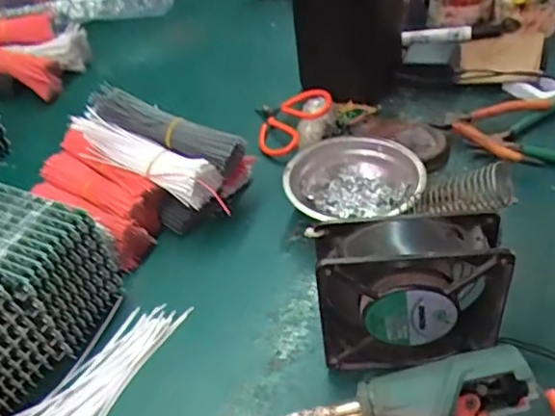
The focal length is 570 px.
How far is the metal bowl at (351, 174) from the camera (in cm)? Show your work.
Edges: (282, 184), (425, 169)
Real span ≈ 13.6 cm
Span in pixels = sqrt((425 - 282)^2 + (184 - 169)^2) = 144 px
Distance from the camera = focal length * real span / span in pixels = 570 * 13.6 / 144 = 53.8 cm
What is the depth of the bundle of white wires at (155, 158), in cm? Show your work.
Edges: (71, 116), (213, 196)
Real span ≈ 15.6 cm
Span in pixels = sqrt((213 - 71)^2 + (196 - 116)^2) = 163 px
Distance from the camera = focal length * real span / span in pixels = 570 * 15.6 / 163 = 54.6 cm
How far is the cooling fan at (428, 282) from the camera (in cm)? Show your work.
Edges: (315, 272), (513, 272)
Real span ≈ 13.5 cm
Span in pixels = 513 - 315 = 198 px
Distance from the camera = focal length * real span / span in pixels = 570 * 13.5 / 198 = 38.9 cm
